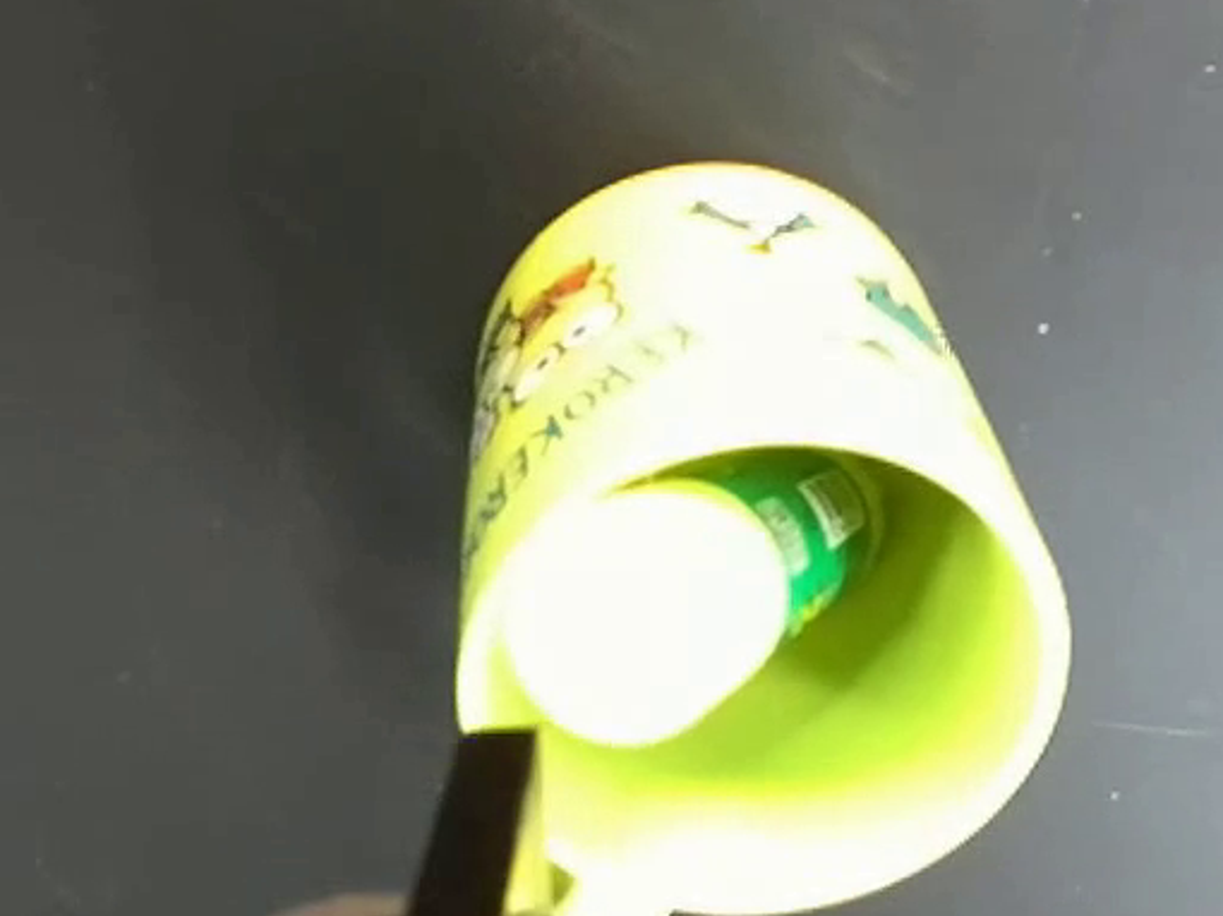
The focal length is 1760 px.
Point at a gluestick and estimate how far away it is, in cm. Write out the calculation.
Pixel: (653, 612)
Endpoints: (662, 475), (734, 694)
Span in the image = √((734 - 662)² + (694 - 475)²) = 231 px
True span ≈ 3.0 cm
Depth = focal length · true span / span in the image = 1760 · 3.0 / 231 = 22.9 cm
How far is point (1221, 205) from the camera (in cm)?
31.3
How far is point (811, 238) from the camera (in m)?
0.274
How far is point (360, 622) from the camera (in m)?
0.350
